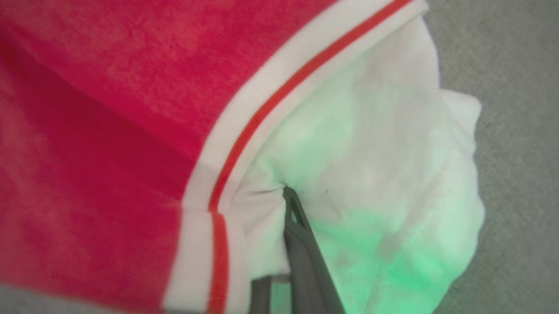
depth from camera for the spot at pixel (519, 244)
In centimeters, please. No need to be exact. Around 9 cm.
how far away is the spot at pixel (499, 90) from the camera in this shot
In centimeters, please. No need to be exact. Around 9 cm.
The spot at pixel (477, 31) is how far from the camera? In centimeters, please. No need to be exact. Around 9 cm.
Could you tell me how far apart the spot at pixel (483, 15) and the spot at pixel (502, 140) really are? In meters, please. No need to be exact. Around 0.06 m.
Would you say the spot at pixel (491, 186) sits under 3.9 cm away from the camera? No.
